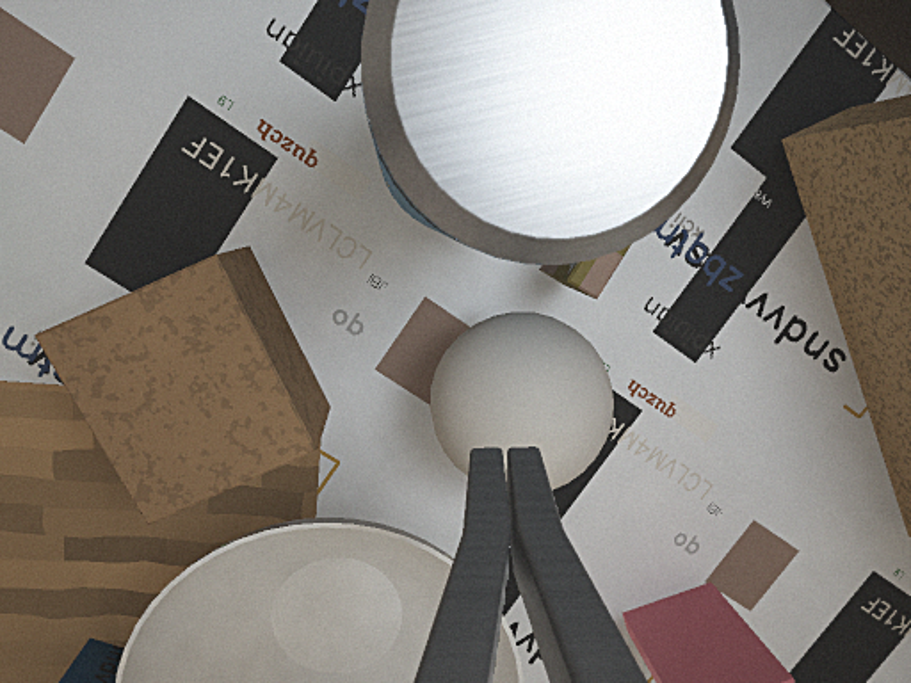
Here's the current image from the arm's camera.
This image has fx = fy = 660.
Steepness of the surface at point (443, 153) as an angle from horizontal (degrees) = 0
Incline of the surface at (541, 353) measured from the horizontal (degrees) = 47
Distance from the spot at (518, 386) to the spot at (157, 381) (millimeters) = 98
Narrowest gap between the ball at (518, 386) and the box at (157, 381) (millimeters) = 34
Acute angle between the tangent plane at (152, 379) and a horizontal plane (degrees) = 0
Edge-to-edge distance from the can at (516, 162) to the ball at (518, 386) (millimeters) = 25
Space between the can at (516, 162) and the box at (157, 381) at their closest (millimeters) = 49
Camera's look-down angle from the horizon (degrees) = 77
